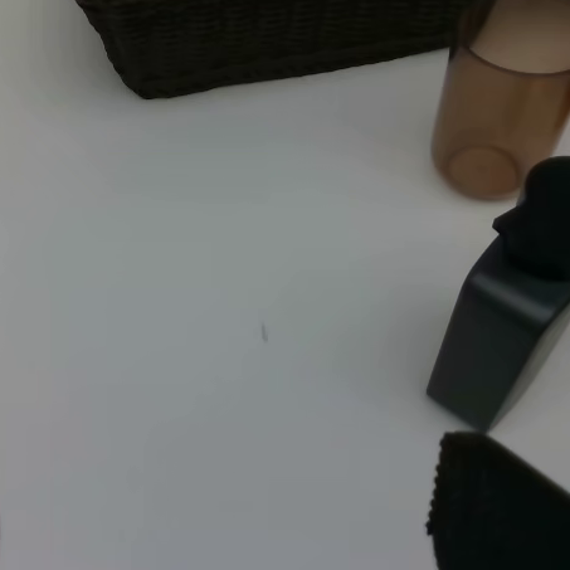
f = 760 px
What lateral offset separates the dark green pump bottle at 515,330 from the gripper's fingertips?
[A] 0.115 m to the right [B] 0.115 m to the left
[A]
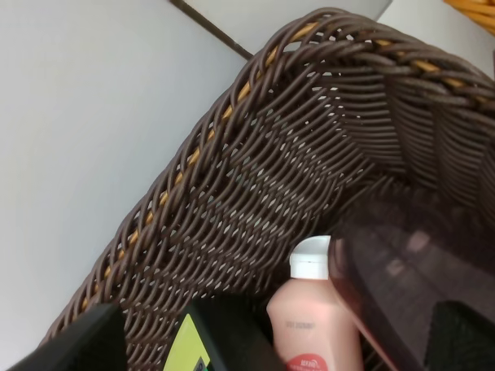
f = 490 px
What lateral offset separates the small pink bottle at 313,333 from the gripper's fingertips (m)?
0.019 m to the right.
